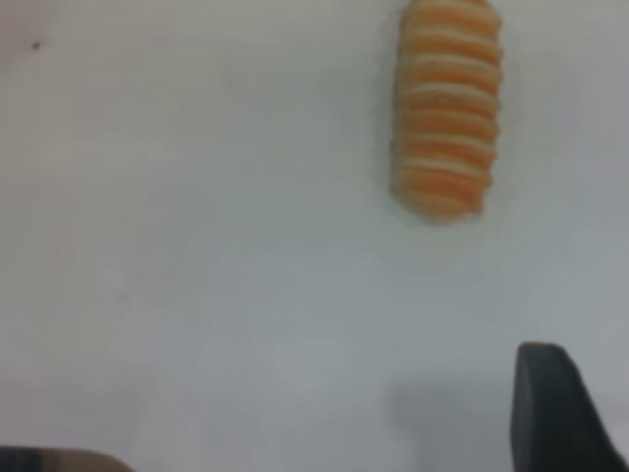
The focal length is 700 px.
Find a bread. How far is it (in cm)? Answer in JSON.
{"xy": [447, 101], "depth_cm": 39.2}
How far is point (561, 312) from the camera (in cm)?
40.8
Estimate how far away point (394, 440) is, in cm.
38.9
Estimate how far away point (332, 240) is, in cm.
41.4
